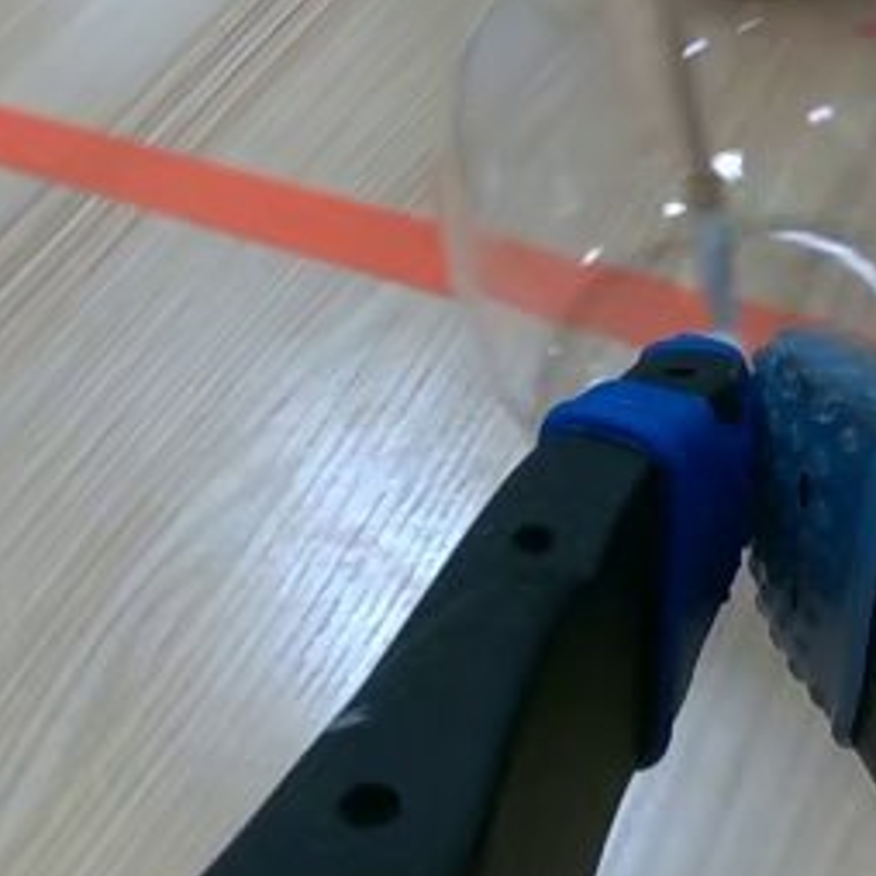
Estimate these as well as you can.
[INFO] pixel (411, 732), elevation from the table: 15 centimeters
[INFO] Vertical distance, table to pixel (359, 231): 0 centimeters
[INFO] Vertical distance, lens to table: 22 centimeters
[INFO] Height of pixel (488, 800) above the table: 15 centimeters
